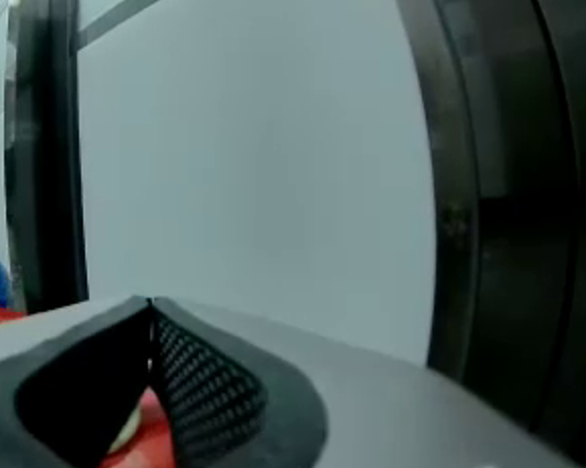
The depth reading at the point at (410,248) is 33.4 centimeters.
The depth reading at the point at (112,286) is 50.9 centimeters.
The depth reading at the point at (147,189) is 43.9 centimeters.
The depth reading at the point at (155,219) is 44.4 centimeters.
